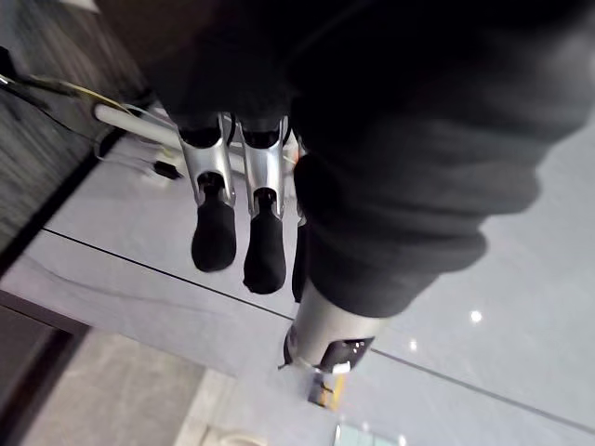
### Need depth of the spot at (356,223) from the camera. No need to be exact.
61 mm

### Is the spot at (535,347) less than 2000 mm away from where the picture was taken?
Yes

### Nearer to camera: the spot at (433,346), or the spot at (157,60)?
The spot at (157,60)

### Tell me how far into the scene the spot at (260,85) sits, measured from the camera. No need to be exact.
80 mm

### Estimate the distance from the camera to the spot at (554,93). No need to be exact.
44 mm

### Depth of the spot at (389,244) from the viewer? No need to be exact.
61 mm

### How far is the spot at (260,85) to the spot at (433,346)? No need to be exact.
828 mm

